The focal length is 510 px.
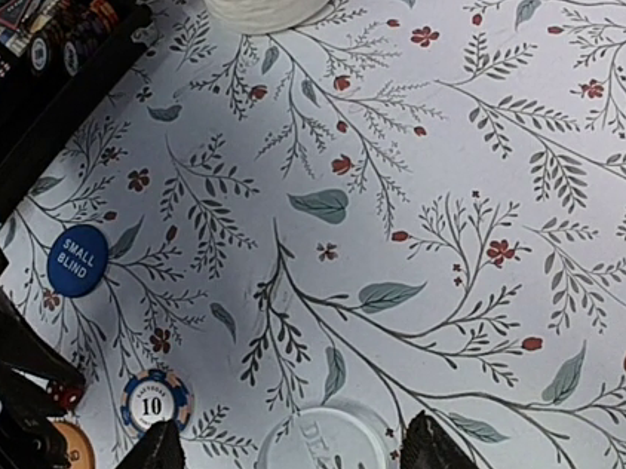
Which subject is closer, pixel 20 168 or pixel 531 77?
pixel 531 77

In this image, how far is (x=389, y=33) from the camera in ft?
0.975

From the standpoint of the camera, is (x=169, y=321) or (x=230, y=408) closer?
(x=230, y=408)

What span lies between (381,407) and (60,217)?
0.778ft

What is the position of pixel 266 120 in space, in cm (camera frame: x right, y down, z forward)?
(-2.8, -6.8, 29.6)

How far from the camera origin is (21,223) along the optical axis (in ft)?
1.046

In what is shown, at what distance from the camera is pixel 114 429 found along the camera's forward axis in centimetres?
25.1

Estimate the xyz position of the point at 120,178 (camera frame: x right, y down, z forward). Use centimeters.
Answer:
(-12.4, -3.5, 30.9)

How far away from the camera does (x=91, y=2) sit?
0.341 meters

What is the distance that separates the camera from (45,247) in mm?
305

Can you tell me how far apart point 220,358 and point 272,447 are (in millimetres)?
53

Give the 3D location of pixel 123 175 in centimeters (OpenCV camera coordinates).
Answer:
(-12.2, -3.6, 30.9)

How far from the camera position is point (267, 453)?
229 millimetres

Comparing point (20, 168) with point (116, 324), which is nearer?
point (116, 324)

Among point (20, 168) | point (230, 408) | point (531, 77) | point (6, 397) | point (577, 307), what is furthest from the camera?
point (20, 168)

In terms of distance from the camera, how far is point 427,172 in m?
0.260

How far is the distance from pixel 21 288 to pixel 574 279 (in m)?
0.329

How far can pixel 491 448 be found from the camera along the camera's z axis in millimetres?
207

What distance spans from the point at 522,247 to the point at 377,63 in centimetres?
13.9

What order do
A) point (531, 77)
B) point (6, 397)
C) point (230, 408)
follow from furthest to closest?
point (531, 77) → point (230, 408) → point (6, 397)

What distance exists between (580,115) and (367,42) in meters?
0.137

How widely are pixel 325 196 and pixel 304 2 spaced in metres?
0.132

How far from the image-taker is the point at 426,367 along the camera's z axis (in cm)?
22.7
